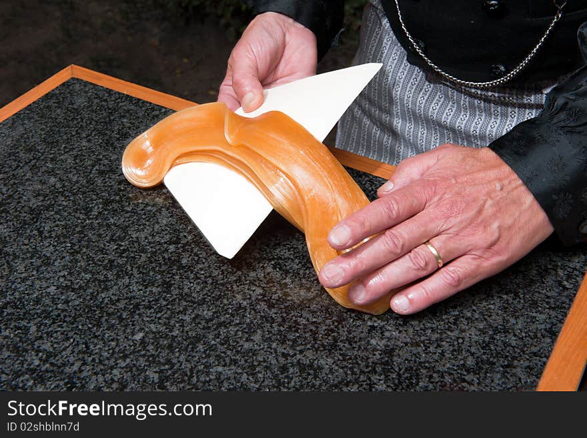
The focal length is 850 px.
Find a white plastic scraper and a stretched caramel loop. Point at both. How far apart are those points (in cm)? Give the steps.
White plastic scraper: pixel (231, 189), depth: about 67.4 cm
Stretched caramel loop: pixel (264, 167), depth: about 65.8 cm
Gap in the image plane: about 3.1 cm
Depth gap = 67.4 - 65.8 = 1.6 cm
Straight-line distance = sqrt(gap in the image plane^2 + depth gap^2) = sqrt(3.1^2 + 1.6^2) = 3.5 cm
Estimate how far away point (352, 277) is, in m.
0.60
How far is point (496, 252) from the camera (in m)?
0.62
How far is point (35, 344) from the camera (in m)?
0.60
